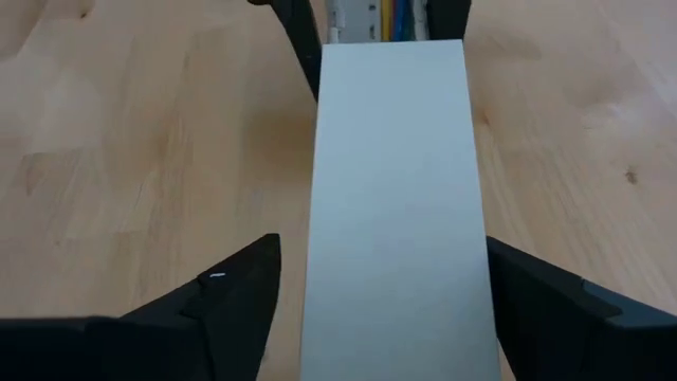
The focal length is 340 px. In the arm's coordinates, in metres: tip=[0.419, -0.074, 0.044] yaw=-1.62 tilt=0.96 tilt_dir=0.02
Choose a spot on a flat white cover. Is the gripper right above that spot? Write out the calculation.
Flat white cover: pixel (397, 191)
Spot straight below the gripper: (375, 250)
Offset right in the picture ≈ 0.007 m
Offset up in the picture ≈ 0.007 m
Picture right, in the arm's axes = (cos(yaw), sin(yaw)) = (cos(-1.62), sin(-1.62)) = (-0.049, -0.999)
Picture up, in the arm's axes = (-sin(yaw), cos(yaw)) = (0.999, -0.049)
Move = offset right * picture right + offset up * picture up = 0.007 * (-0.049, -0.999) + 0.007 * (0.999, -0.049) = (0.007, -0.007) m
Goal = tip + move = (0.419, -0.074) + (0.007, -0.007) = (0.426, -0.081) m
Distance to move = sqrt(0.007^2 + (-0.007)^2) = 0.010 m
Lined up (within 0.02 m)? 0.010 < 0.02, so yes
